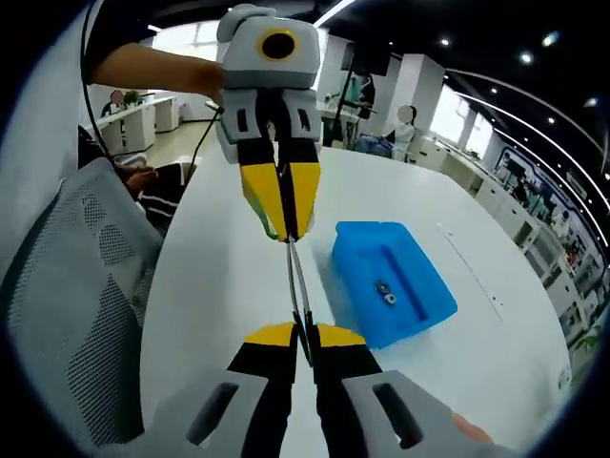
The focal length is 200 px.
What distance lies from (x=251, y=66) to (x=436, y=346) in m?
0.357

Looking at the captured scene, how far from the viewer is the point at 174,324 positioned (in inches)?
6.55

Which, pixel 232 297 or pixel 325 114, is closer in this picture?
pixel 232 297

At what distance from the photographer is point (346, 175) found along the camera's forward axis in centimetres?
53.0

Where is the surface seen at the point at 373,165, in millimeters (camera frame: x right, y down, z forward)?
(232, -237, 647)

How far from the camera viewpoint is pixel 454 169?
234.5 centimetres

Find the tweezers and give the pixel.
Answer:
[296, 287]

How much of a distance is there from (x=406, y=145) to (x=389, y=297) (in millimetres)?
2284

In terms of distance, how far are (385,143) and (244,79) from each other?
92.36 inches

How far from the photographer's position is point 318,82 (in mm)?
3239

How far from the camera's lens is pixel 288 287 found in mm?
237

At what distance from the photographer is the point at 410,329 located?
0.528ft

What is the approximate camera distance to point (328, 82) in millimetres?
3231

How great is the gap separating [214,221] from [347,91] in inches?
70.83

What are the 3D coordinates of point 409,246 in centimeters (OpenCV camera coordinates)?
(15.7, 2.0, 27.8)

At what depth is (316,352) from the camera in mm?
76

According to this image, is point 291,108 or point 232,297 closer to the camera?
point 291,108

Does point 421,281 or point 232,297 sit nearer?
point 232,297
